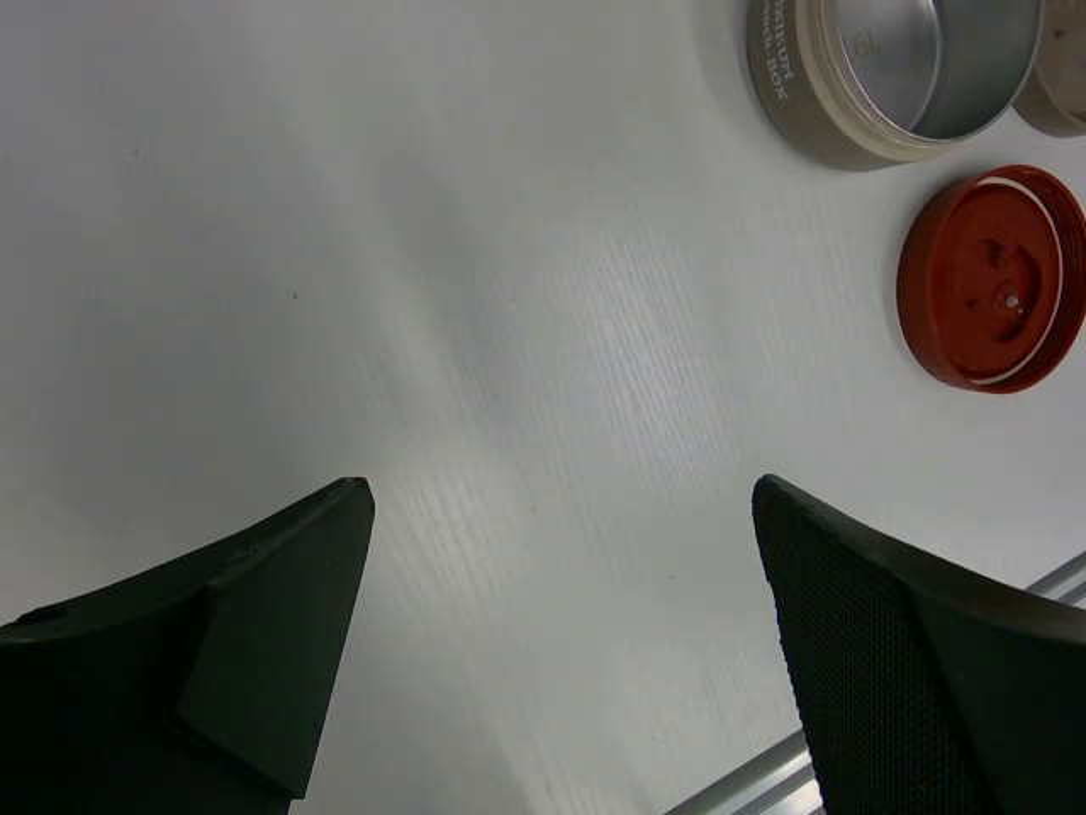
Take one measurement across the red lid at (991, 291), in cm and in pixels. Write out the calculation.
Real size ≈ 11.5 cm
Edge pixels: (991, 172), (991, 391)
Size in pixels = 391 − 172 = 219 px
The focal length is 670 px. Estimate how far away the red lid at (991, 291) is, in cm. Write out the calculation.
Depth = focal length × real size / size in pixels = 670 × 11.5 / 219 = 35.2 cm
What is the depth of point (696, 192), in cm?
29.6
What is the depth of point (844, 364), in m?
0.33
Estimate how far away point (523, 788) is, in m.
0.31
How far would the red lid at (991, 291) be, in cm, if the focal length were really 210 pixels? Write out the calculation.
Depth = focal length × real size / size in pixels = 210 × 11.5 / 219 = 11.0 cm
